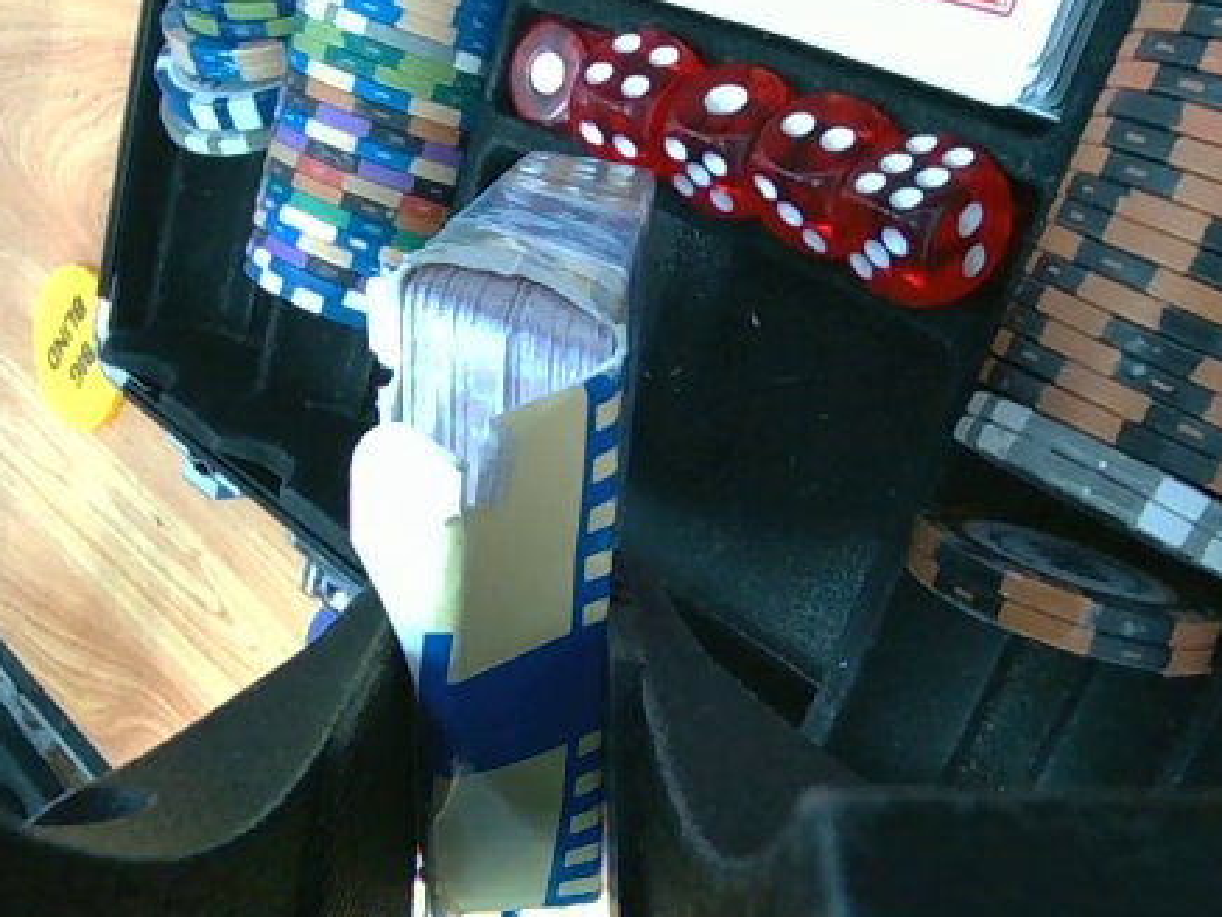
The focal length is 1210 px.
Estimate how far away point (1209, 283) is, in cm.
12.7
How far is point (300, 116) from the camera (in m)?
0.214
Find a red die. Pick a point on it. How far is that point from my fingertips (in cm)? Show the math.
Where the fingertips would meet: pixel (522, 585), depth: about 14.9 cm
Red die: pixel (823, 127), depth: about 17.4 cm
Ahead = object depth - fingertip depth = 17.4 - 14.9 = 2.5 cm
Right of the fingertips: about 4.2 cm
Down from the fingertips: about -6.3 cm
Straight-line distance = sqrt(ahead^2 + right^2 + down^2) = sqrt(2.5^2 + 4.2^2 + (-6.3)^2) = 8.0 cm
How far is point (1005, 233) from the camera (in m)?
0.163
